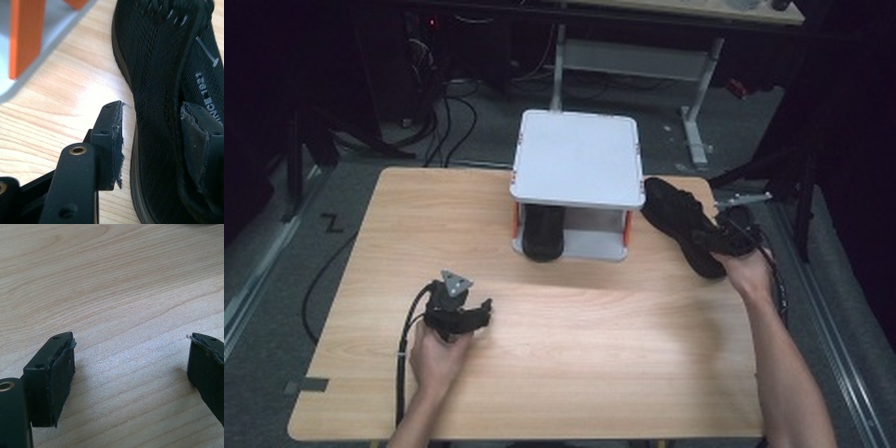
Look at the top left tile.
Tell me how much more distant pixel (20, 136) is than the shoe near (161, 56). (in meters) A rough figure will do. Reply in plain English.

0.05m, approximately.

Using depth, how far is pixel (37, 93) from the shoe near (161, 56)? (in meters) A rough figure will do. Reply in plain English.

They're about 0.13m apart.

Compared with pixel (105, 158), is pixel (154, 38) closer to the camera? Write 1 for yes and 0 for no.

0

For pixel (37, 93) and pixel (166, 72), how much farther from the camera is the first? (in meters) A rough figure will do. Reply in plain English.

The gap is 0.07m.

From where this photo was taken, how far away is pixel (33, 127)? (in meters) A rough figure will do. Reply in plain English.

Pixel (33, 127) sits about 0.20m away.

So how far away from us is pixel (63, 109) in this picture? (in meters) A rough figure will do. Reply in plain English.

0.20m, roughly.

